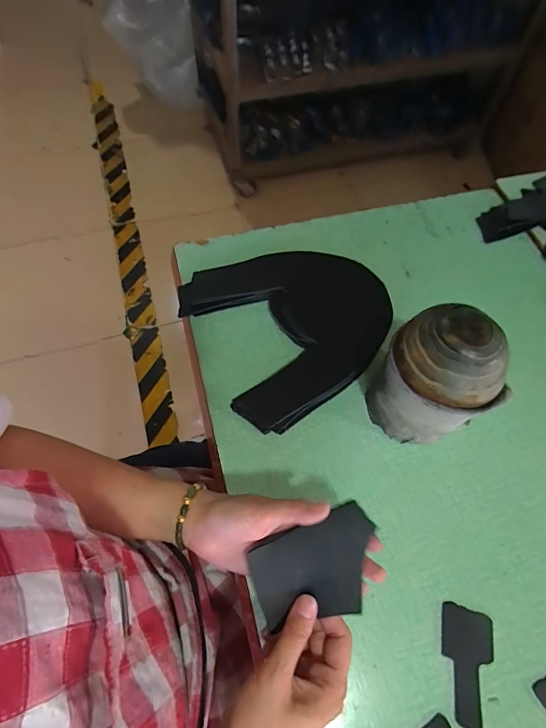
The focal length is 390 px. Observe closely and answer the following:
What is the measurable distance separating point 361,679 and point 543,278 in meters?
0.548

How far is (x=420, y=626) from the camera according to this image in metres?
0.373

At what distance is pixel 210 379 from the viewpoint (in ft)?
1.555

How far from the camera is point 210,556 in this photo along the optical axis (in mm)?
333

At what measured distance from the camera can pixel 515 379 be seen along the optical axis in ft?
1.613

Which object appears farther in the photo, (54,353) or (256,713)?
(54,353)

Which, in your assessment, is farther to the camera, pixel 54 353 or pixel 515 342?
pixel 54 353

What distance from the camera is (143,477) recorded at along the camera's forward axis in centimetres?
35.3

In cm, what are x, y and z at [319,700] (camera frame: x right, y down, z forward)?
(3.3, 23.8, 27.7)

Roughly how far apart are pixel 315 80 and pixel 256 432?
133.4cm

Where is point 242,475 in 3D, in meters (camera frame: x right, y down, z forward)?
(-0.033, 0.123, 0.429)

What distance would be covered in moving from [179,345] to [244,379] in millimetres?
895

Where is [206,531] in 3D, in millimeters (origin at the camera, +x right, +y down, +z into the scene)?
(-55, 138, 323)

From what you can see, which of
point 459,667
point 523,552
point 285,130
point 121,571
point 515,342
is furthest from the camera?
point 285,130

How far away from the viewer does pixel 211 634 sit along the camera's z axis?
37.9cm

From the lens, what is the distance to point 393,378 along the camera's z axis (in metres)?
0.370

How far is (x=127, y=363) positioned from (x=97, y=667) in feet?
3.777

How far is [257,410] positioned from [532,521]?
12.49 inches

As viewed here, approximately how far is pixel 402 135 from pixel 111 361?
4.513 ft

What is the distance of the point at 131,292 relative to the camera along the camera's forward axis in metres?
1.404

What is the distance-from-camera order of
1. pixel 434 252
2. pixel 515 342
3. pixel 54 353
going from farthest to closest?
pixel 54 353 > pixel 434 252 > pixel 515 342

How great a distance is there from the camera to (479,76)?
5.036 ft

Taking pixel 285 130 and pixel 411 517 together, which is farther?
pixel 285 130
